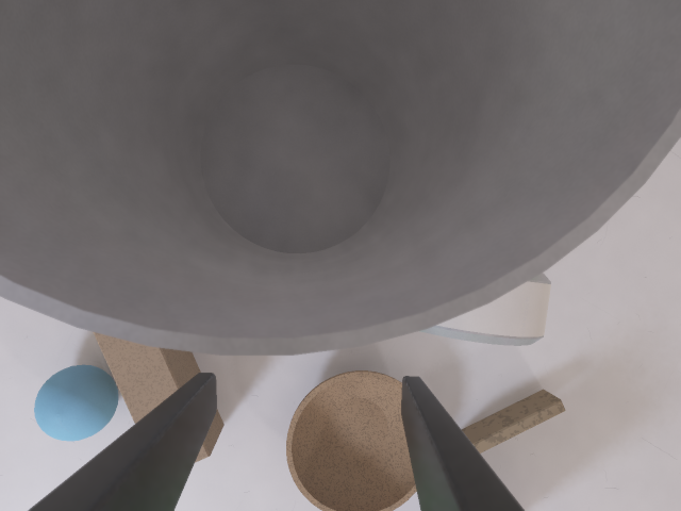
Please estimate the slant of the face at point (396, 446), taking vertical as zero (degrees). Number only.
57
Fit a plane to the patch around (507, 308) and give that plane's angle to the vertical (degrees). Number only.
81
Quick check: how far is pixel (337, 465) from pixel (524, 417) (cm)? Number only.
11.6
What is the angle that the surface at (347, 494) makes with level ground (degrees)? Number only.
51
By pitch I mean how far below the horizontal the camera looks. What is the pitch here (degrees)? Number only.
85
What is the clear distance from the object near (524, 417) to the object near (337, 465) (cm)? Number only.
2.5
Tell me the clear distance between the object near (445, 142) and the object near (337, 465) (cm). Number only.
6.7
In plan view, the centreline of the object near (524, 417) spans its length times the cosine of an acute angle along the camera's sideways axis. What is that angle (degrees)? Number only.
24
